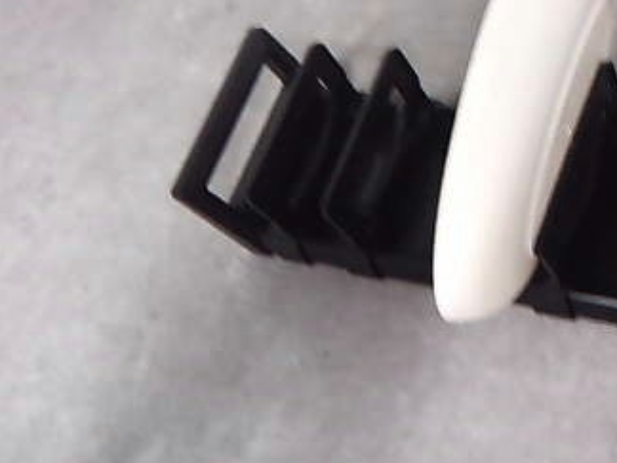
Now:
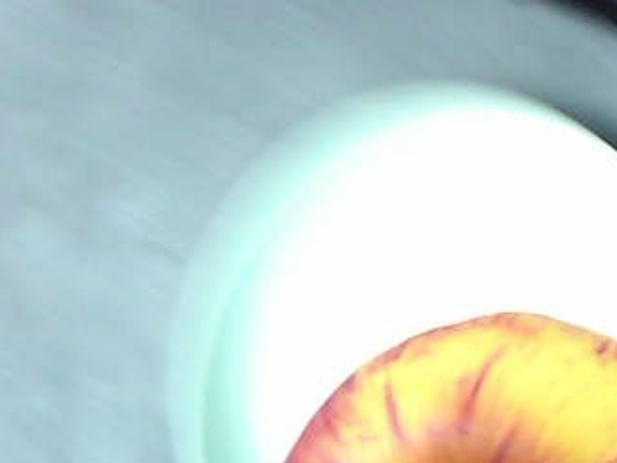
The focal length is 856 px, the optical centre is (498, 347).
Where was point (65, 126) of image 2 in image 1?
[97, 411]
